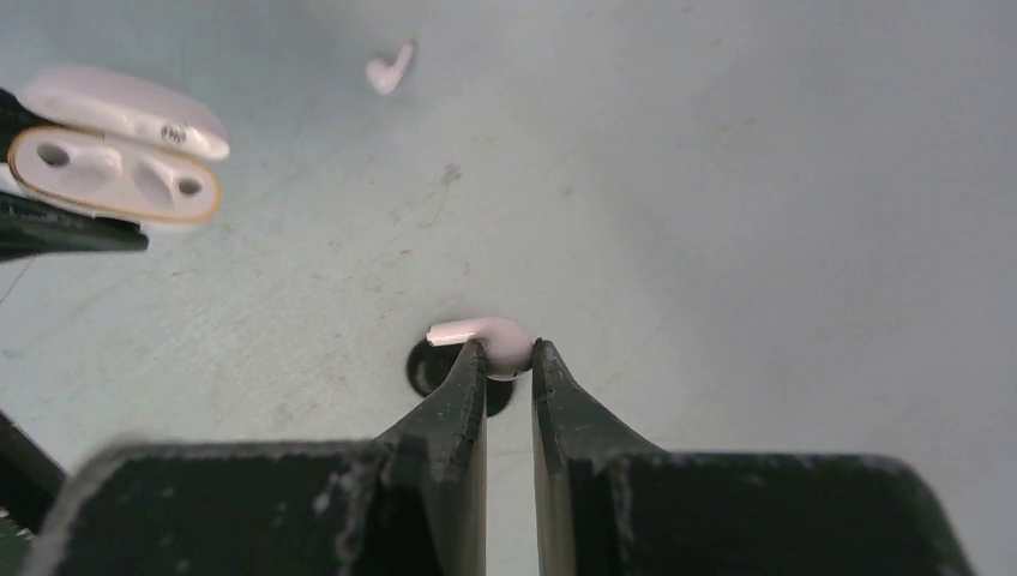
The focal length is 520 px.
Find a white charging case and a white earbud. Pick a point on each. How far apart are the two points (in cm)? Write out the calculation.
White charging case: pixel (107, 167), depth ≈ 16.1 cm
White earbud: pixel (386, 75), depth ≈ 27.4 cm
Difference in the image plane ≈ 9.7 cm
Depth difference = 27.4 - 16.1 = 11.3 cm
Total distance = sqrt(difference in the image plane^2 + depth difference^2) = sqrt(9.7^2 + 11.3^2) = 14.9 cm
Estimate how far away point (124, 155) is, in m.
0.16
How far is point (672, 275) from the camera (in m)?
0.34
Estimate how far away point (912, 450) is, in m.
0.41
